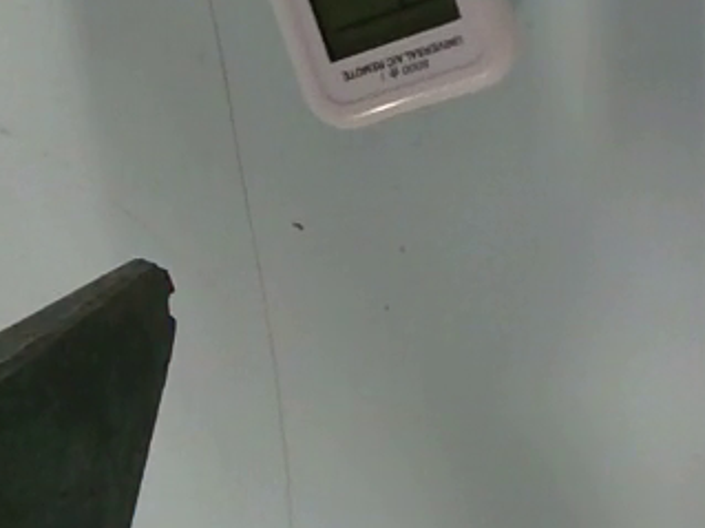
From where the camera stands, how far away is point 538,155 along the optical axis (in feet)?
0.72

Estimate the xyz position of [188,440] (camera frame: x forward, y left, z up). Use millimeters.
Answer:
(269, 43, -47)

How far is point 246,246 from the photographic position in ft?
0.81

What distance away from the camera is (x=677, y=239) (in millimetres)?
217

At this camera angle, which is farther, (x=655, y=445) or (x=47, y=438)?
(x=655, y=445)

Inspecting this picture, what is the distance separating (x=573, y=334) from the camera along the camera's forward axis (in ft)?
0.76

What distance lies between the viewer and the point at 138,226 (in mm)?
254

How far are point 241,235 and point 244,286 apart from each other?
1.4 cm

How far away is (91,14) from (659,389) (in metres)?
0.17

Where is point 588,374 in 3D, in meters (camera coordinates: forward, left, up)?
(0.233, -0.058, -0.027)

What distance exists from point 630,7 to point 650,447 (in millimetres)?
108

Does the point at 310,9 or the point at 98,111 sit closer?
the point at 310,9

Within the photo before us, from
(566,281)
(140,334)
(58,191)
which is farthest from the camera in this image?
(58,191)

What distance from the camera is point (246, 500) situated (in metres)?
0.27

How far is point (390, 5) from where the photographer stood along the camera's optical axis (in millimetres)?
199

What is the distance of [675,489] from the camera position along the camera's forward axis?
0.24m

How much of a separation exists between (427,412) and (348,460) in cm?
2.7

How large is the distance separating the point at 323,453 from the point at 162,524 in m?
0.05

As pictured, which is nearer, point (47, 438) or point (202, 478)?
point (47, 438)

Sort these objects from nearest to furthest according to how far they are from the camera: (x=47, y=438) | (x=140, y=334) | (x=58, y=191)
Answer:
1. (x=47, y=438)
2. (x=140, y=334)
3. (x=58, y=191)

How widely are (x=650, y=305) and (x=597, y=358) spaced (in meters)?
0.02

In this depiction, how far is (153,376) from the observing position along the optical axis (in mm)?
146

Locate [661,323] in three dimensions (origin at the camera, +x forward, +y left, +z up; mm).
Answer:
(224, -74, -14)
